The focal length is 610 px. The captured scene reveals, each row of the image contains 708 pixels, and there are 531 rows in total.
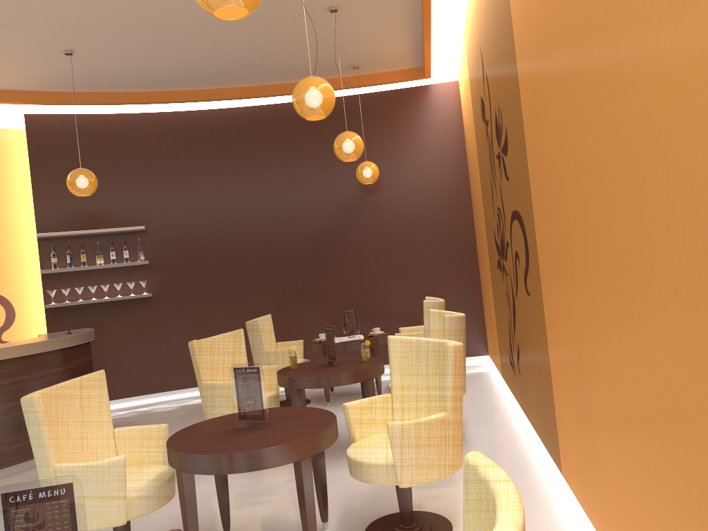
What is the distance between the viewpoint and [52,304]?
24.3ft

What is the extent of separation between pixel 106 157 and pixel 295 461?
6348 millimetres

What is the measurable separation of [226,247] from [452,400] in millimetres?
5734

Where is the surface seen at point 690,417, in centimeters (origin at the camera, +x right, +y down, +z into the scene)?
(88, 40, 161)

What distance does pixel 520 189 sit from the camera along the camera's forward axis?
3.97 meters

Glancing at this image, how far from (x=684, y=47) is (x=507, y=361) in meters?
4.78

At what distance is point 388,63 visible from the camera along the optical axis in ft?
25.7

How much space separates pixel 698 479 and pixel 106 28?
610 cm

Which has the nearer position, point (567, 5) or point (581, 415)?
point (567, 5)

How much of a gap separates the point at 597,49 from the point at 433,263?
20.5 feet

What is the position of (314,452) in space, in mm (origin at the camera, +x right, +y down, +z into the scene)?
(-185, 887, 2907)

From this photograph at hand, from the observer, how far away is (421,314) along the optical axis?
8.28 metres

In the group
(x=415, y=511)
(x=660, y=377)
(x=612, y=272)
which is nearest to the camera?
(x=660, y=377)

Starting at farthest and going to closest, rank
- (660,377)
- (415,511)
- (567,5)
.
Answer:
(415,511), (567,5), (660,377)

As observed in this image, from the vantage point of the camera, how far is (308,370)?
4885 millimetres

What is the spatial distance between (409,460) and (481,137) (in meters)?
3.93

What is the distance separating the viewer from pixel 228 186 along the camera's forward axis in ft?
27.3

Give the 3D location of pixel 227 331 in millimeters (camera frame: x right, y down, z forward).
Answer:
(-1710, 890, 8262)

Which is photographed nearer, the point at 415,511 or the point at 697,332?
the point at 697,332

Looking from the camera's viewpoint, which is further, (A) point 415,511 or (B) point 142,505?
(A) point 415,511

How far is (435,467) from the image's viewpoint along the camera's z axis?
3.03 metres

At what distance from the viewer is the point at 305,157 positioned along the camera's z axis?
8.37m

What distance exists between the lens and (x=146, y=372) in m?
8.01
